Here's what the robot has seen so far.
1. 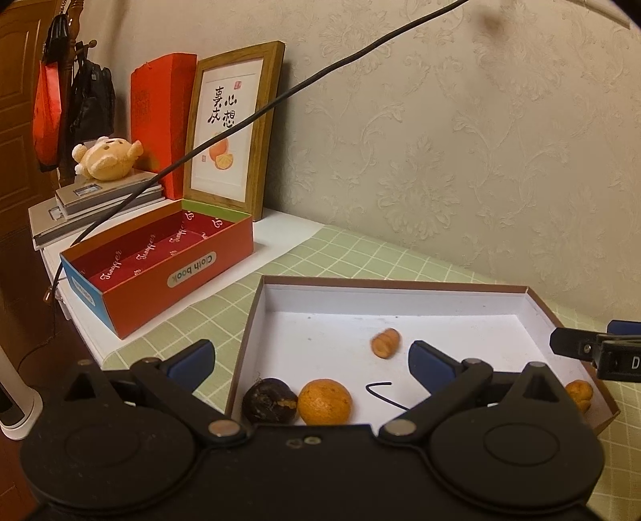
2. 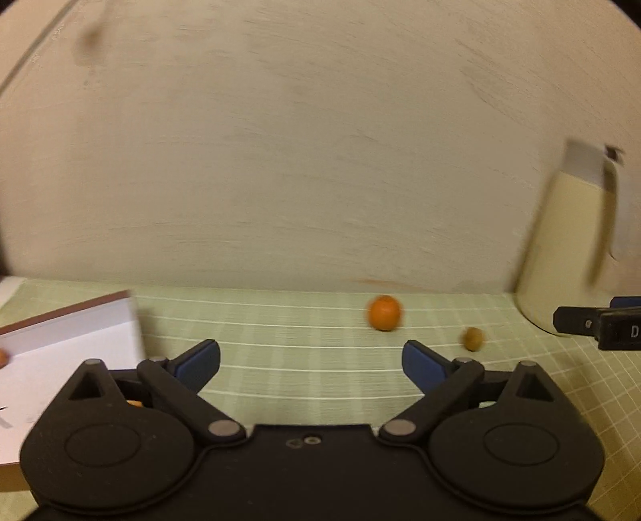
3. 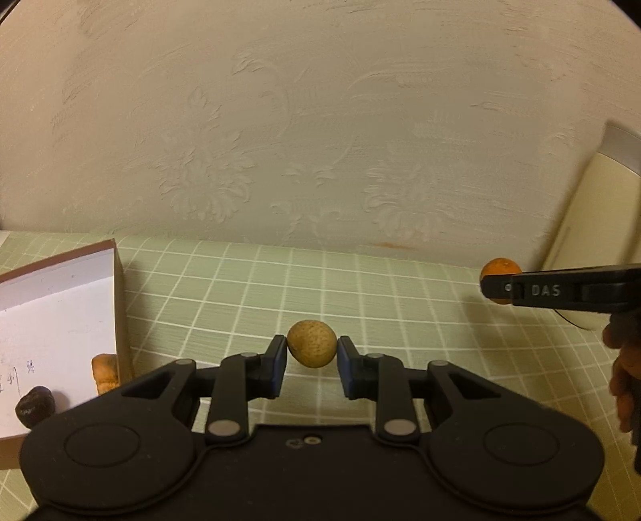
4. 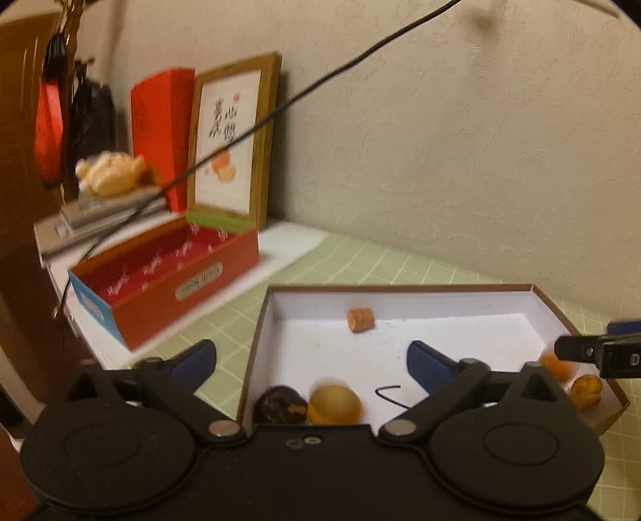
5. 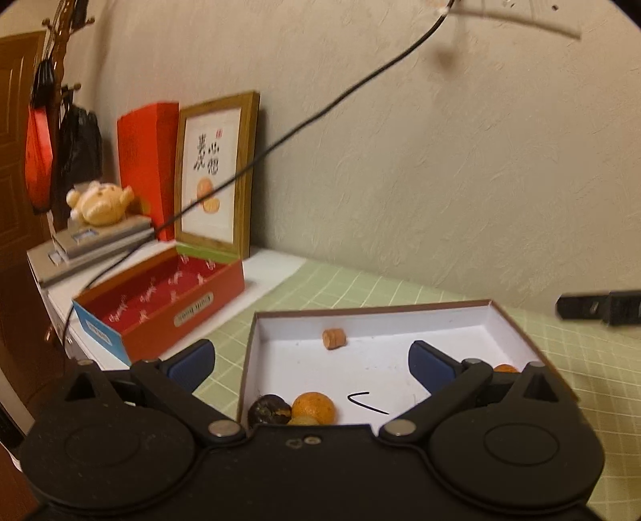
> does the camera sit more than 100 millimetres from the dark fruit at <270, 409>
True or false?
true
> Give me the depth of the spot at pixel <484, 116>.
367 millimetres
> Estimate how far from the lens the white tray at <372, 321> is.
373 millimetres
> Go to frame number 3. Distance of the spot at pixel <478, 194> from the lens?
334 millimetres
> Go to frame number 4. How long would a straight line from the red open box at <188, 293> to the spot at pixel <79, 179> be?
660 millimetres
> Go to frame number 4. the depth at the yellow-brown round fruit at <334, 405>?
193 millimetres
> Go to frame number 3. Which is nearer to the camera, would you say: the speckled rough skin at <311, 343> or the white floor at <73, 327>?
the speckled rough skin
